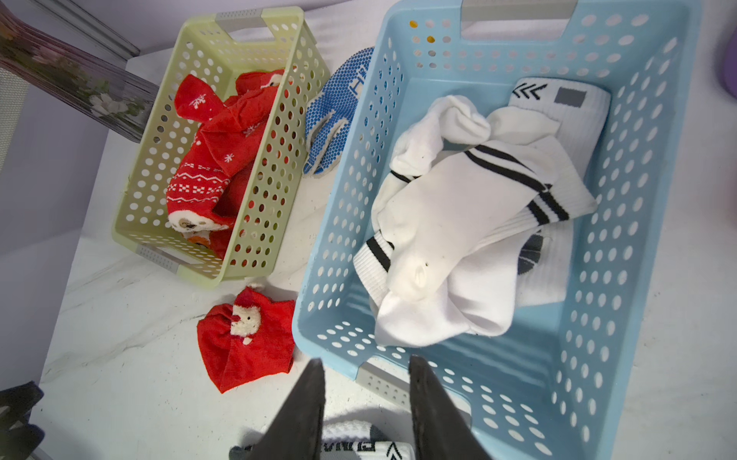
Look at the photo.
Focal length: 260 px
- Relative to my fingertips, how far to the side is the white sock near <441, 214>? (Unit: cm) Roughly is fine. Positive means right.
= 6
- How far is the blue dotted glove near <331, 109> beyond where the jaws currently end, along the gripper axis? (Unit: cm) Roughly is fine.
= 29
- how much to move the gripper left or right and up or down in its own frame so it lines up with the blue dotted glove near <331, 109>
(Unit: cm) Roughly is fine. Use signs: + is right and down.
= (-4, -6)
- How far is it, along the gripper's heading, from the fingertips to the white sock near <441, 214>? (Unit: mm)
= 119
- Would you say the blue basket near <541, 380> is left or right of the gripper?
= right
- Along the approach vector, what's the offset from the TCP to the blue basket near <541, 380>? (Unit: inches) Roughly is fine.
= 3
